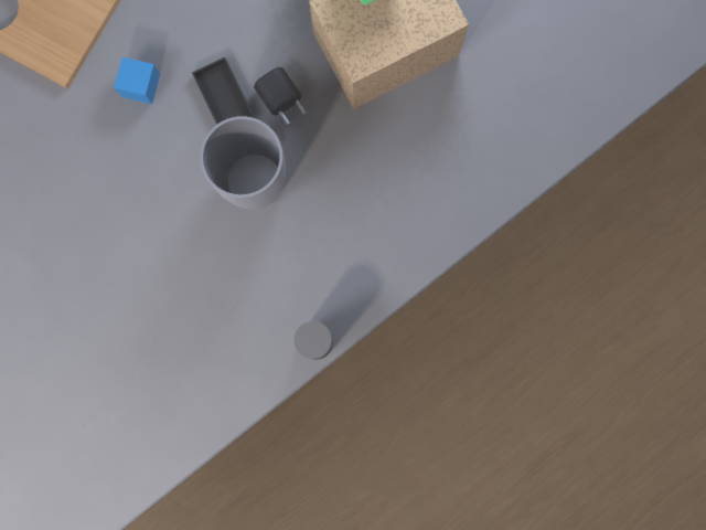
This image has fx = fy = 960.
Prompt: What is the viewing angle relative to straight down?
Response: About 6 degrees.

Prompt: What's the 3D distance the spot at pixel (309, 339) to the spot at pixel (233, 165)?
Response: About 20.0 centimetres.

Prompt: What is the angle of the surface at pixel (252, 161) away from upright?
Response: About 89 degrees.

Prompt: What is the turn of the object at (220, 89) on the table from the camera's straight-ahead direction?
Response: About 22 degrees.

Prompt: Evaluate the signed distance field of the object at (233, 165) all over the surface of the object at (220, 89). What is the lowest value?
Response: About 2.5 centimetres.

